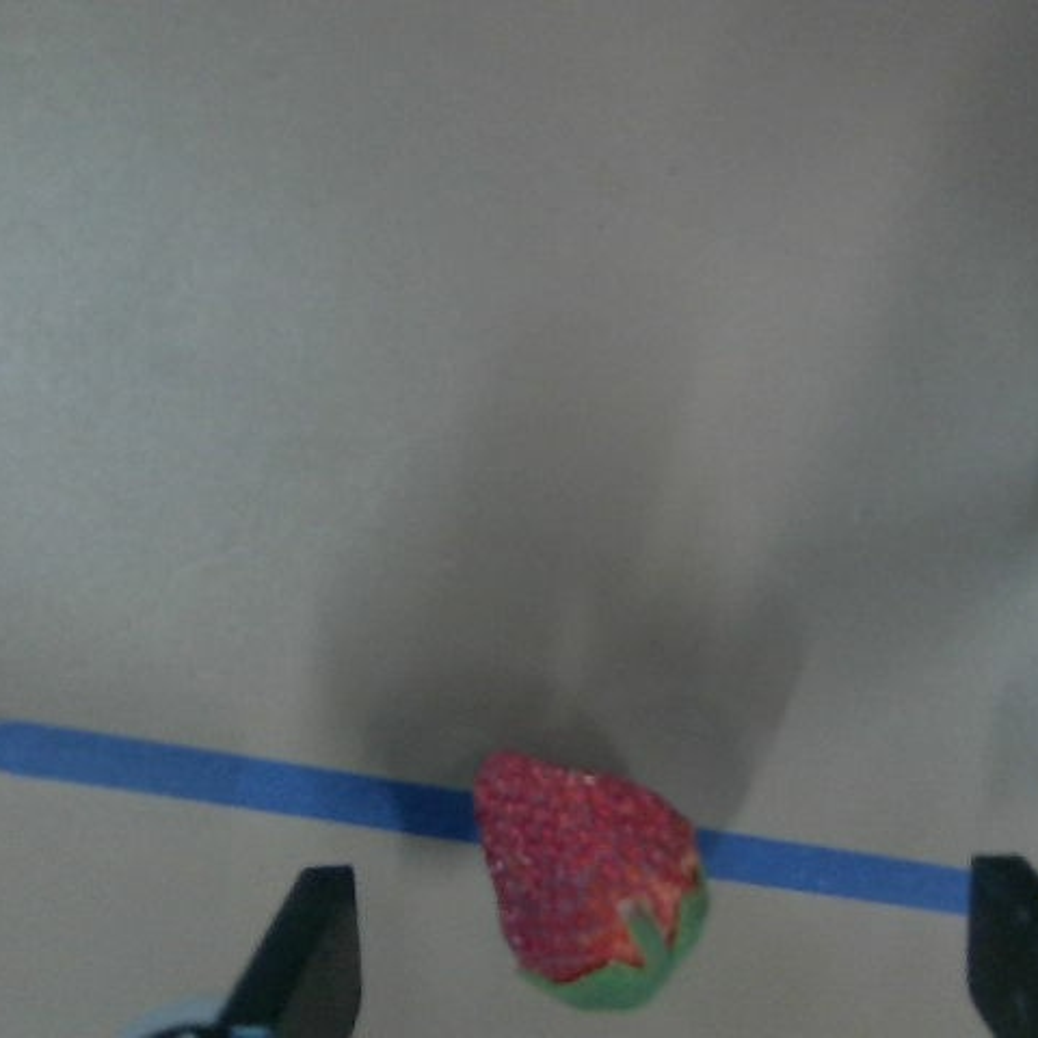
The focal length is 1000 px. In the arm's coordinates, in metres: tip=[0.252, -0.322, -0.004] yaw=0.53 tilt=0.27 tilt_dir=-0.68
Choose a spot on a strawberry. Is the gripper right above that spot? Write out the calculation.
Strawberry: at (593, 866)
Going straight down, the gripper lands at: (656, 884)
Gap right in the picture ≈ -0.011 m
Gap up in the picture ≈ 0.017 m
Picture right, in the arm's axes = (cos(yaw), sin(yaw)) = (cos(0.53), sin(0.53)) = (0.863, 0.506)
Picture up, in the arm's axes = (-sin(yaw), cos(yaw)) = (-0.506, 0.863)
Move = gap right * picture right + gap up * picture up = -0.011 * (0.863, 0.506) + 0.017 * (-0.506, 0.863) = (-0.018, 0.009) m
New position = tip + move = (0.252, -0.322) + (-0.018, 0.009) = (0.234, -0.313) m
Distance to move = sqrt((-0.018)^2 + 0.009^2) = 0.02012 m
Lined up (within 0.02 m)? 0.02012 >= 0.02, so no
